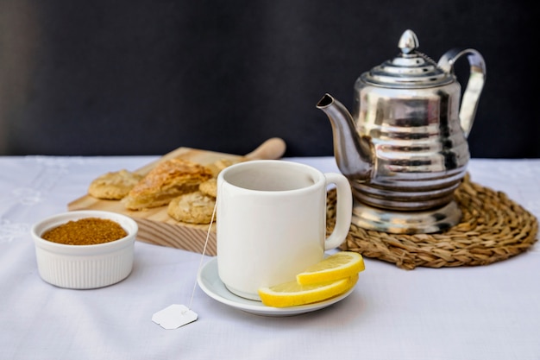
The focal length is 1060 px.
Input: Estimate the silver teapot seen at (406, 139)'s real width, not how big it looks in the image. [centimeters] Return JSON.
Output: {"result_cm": 16.7}
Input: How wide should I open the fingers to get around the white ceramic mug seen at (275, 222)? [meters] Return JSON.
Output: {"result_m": 0.093}
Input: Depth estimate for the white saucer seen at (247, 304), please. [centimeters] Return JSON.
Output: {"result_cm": 76.9}
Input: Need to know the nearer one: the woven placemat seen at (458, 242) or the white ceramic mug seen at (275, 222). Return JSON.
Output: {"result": "white ceramic mug"}
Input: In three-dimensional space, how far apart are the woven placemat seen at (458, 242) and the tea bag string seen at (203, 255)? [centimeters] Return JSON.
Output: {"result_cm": 22.8}
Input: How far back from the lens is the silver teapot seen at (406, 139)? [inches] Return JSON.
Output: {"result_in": 35.5}
